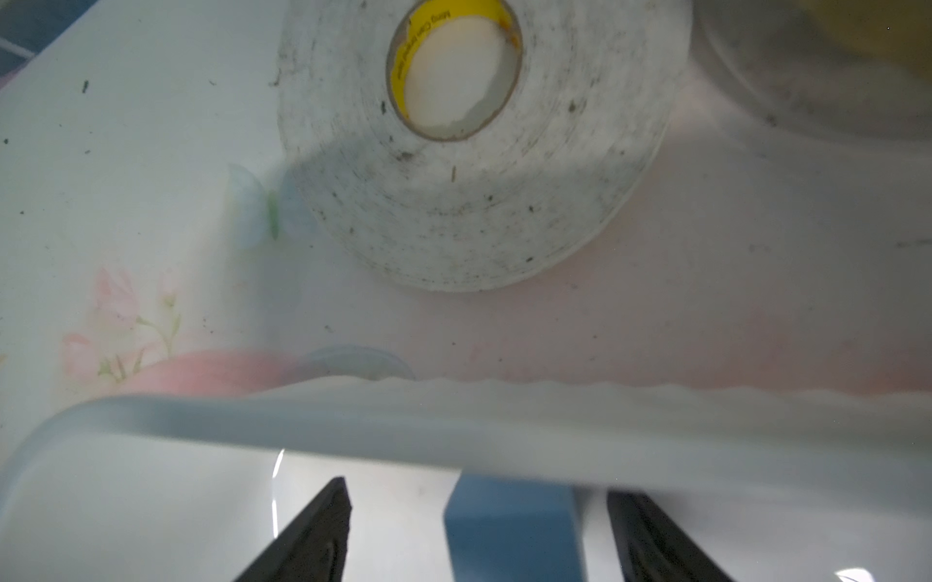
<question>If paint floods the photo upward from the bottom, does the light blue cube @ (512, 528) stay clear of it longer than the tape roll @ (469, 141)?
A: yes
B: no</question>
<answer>B: no</answer>
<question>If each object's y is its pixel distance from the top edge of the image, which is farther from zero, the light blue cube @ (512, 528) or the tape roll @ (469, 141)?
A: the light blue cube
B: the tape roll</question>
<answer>A: the light blue cube</answer>
